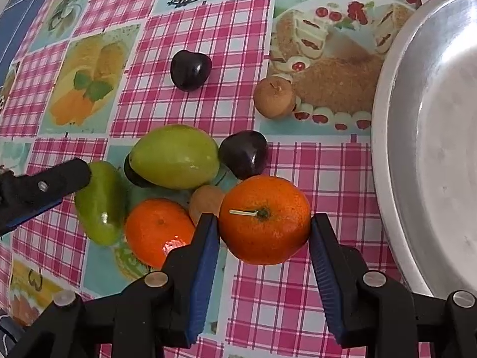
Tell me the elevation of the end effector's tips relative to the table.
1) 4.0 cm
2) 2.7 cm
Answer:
1
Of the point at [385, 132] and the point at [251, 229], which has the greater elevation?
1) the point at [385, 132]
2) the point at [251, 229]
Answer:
2
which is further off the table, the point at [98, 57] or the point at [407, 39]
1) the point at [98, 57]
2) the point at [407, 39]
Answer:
2
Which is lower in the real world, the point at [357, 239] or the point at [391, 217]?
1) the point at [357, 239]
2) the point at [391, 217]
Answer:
1
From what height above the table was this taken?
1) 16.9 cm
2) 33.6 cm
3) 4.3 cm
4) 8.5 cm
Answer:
1
